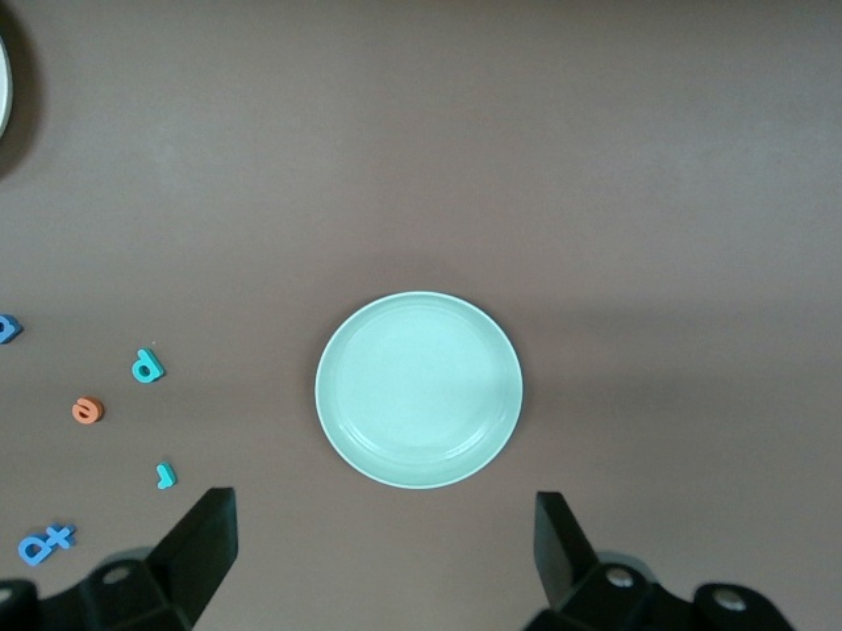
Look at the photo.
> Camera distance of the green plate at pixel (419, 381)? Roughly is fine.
Approx. 0.51 metres.
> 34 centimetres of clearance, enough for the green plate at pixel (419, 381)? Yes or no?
Yes.
